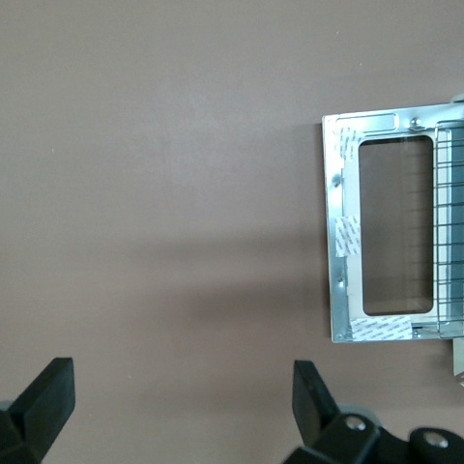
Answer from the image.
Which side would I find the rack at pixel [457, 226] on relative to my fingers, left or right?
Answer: Right
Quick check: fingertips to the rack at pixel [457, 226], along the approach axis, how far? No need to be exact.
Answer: Approximately 31 cm
